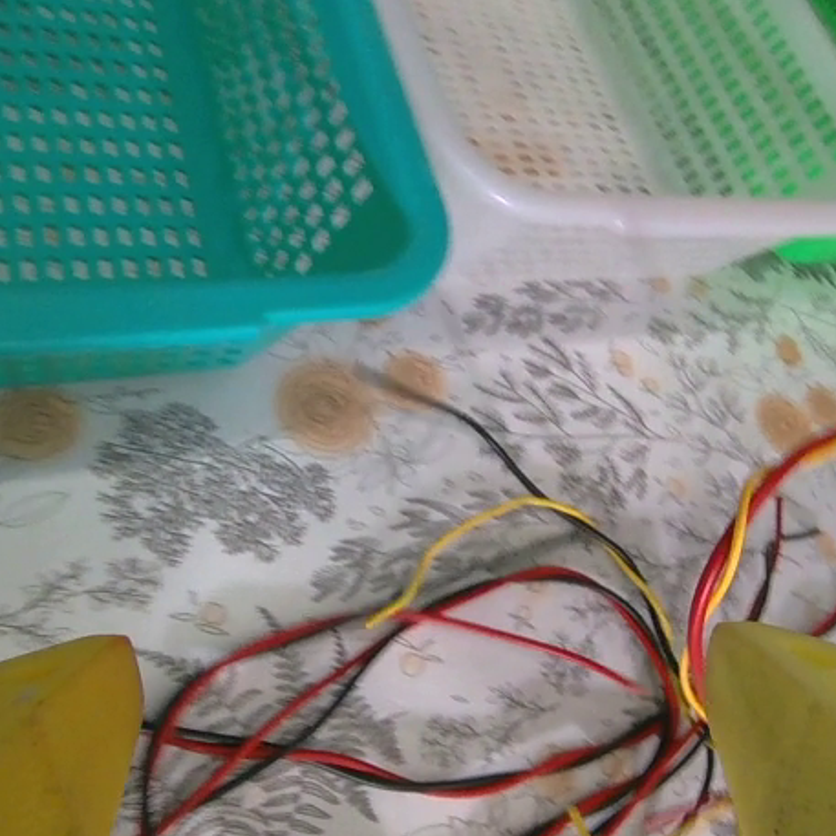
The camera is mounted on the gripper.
Am I, at my fingertips, closer than 20 centimeters to the teal basket at (96, 169)? Answer yes or no.
Answer:
no
Estimate how far the white basket at (632, 119) sits to the left or right of the gripper tips. Use cm.
Answer:
right: 13.6 centimeters
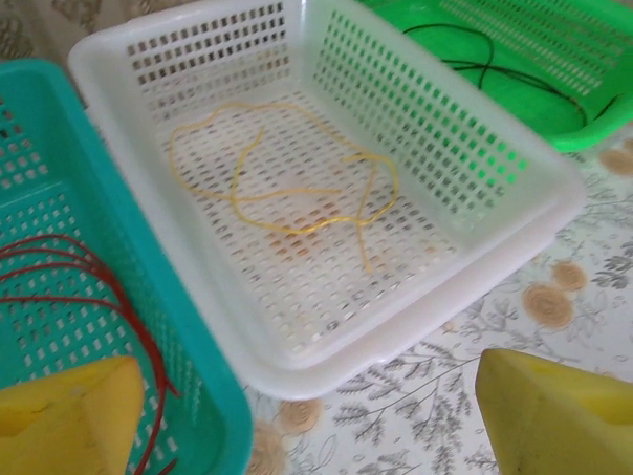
Am I, at my fingertips, closer than 60 centimeters to the teal basket at (40, 175)? Answer yes or no.
Answer:
yes
Estimate how far the white basket at (299, 318) sits to the left or right of the gripper tips. Use cm.
Answer:
left: 0.4 centimeters
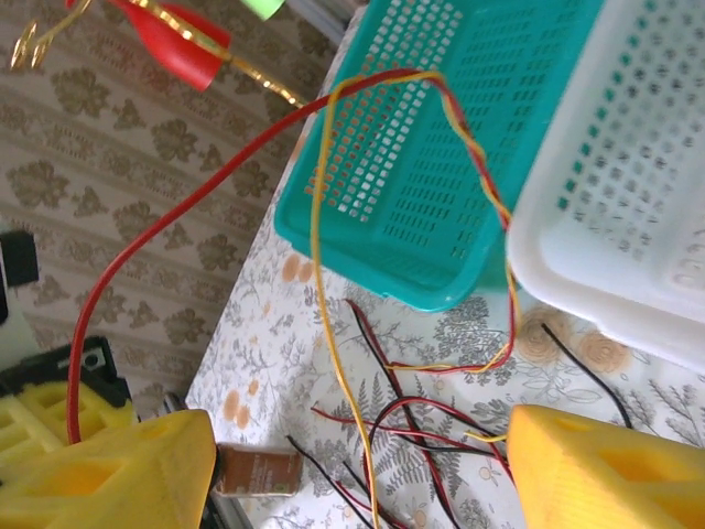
Am I, at my fingertips, closer than 40 centimeters to the white basket at (606, 245)? Answer yes or no.
Answer:
yes
Estimate how far the teal basket at (412, 231) sits to the left or right of the gripper tips. Use cm.
Answer:
right: 5.8 centimeters
